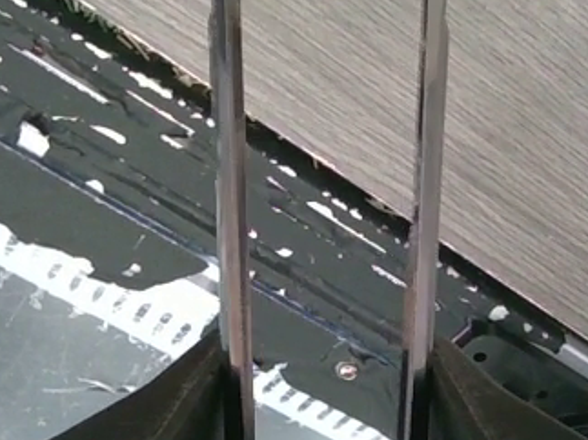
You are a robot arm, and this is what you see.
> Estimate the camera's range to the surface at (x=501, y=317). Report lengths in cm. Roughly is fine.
Estimated at 32 cm.
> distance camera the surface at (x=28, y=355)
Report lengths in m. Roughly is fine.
0.37 m or so.
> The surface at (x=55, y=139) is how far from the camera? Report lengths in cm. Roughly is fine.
It's about 30 cm away.
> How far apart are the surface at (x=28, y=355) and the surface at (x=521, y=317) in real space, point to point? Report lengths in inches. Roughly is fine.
Somewhere around 10 in.
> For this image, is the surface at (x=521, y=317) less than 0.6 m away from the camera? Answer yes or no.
Yes
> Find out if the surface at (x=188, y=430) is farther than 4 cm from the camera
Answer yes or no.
Yes
